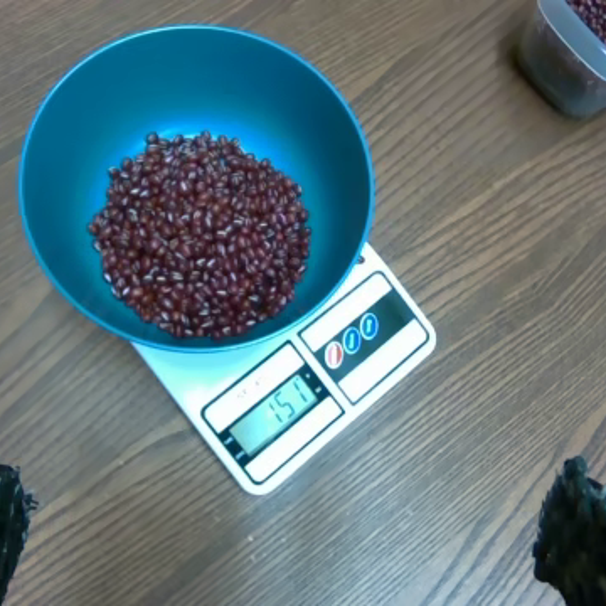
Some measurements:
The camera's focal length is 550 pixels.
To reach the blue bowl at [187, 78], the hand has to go left.
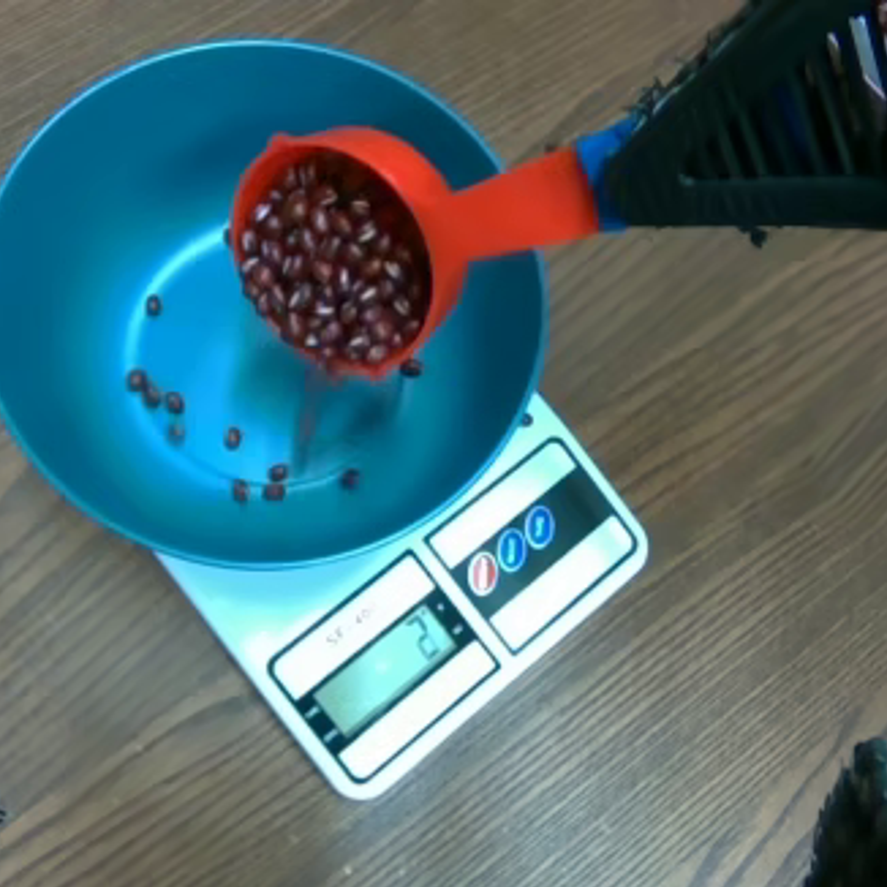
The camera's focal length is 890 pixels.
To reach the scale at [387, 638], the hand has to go left.
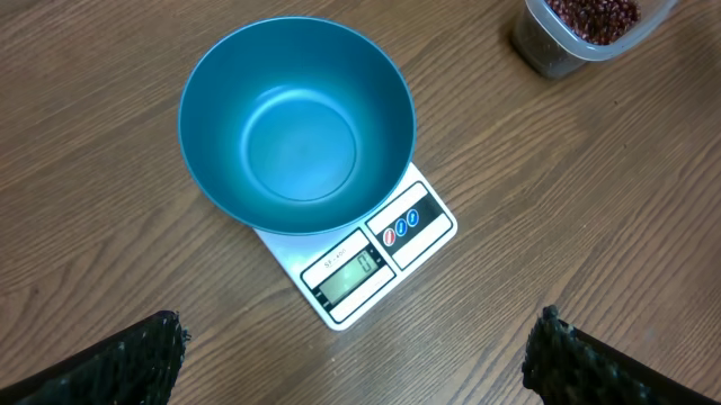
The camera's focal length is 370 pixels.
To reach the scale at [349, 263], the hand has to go left.
